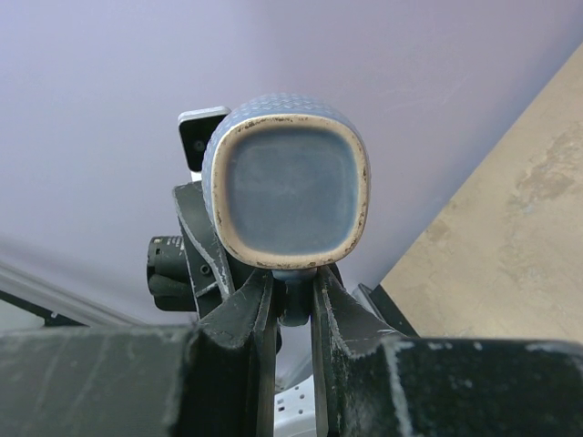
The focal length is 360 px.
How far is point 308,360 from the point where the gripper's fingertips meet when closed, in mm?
687

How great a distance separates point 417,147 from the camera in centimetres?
66.0

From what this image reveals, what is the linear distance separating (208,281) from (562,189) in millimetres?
514

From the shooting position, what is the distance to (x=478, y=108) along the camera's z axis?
64.9 cm

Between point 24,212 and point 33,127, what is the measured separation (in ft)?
0.480

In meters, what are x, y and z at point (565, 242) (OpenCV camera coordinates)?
(0.345, 0.024, 0.458)

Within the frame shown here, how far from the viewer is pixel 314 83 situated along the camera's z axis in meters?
0.590

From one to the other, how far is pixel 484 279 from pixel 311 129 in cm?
52.7

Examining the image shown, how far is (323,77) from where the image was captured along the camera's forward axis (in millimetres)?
590

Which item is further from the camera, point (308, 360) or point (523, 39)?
point (308, 360)

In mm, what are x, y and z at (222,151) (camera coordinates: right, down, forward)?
(-19, -18, 88)

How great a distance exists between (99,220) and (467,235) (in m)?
0.629

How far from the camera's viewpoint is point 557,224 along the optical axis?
479mm

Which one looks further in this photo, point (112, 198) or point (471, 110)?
point (471, 110)

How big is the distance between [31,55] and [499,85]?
76.1cm

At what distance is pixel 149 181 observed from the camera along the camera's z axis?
1.993ft

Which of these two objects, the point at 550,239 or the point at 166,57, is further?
the point at 166,57

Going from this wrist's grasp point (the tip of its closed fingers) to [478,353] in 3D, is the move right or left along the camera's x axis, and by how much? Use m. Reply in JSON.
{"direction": "right", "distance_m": 0.018}

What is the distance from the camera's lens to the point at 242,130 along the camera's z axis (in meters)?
0.087

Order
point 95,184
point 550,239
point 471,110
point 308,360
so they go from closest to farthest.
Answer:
point 550,239 → point 95,184 → point 471,110 → point 308,360

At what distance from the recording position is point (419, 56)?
60.0 centimetres

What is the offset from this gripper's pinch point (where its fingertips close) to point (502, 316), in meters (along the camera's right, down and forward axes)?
(0.275, 0.106, 0.327)

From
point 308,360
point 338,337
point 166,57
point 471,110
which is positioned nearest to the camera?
point 338,337

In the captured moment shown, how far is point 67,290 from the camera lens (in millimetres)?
655

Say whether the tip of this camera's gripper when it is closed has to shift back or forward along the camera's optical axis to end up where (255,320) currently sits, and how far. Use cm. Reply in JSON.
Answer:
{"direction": "back", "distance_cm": 6.6}

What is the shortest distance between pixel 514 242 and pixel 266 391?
1.789ft

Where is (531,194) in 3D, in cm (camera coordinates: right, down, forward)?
(35.3, -4.5, 53.7)
